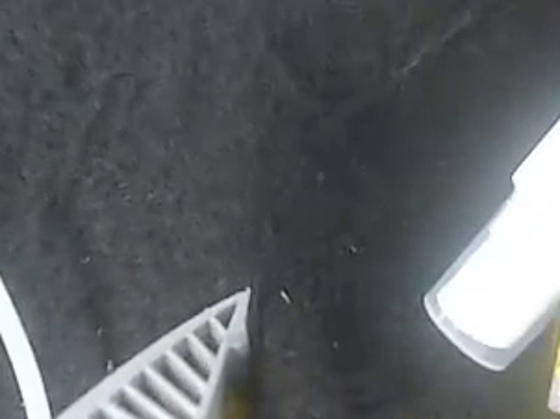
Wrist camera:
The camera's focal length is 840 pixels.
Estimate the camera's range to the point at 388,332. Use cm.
14.7 cm
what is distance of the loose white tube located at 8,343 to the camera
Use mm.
153 mm
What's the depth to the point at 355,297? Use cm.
14.7 cm
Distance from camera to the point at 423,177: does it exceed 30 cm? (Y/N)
N
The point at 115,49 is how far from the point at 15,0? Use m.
0.019 m
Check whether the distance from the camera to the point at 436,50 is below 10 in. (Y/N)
Y
